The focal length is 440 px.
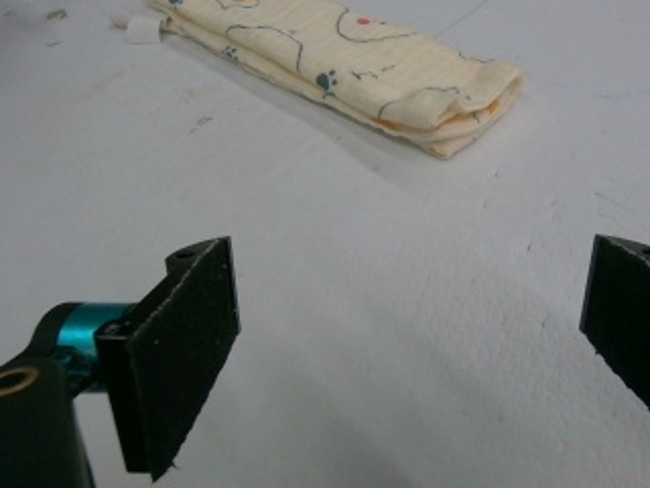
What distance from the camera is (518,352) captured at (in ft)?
0.471

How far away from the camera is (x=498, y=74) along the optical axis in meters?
0.208

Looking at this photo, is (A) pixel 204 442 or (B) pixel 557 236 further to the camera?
(B) pixel 557 236

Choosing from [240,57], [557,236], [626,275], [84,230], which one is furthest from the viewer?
[240,57]

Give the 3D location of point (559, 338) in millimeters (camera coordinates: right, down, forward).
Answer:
(80, 32, 144)

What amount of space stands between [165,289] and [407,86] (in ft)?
0.580

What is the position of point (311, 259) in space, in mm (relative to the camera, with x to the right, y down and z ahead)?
(-5, 6, 184)

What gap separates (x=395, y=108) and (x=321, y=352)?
0.374 feet

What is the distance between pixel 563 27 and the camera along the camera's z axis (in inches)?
10.22

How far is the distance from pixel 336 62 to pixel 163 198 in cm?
11.2

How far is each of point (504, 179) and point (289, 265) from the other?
0.103 m

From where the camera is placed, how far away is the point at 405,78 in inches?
8.75

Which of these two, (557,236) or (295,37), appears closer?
(557,236)

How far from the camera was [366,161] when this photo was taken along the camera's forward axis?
8.44 inches

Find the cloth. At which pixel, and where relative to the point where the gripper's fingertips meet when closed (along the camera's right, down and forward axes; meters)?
(360,66), offset (0.001, -0.100, 0.121)

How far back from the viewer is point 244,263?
0.189m

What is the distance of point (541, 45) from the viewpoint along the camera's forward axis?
0.251m

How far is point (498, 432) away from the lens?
13.0 cm
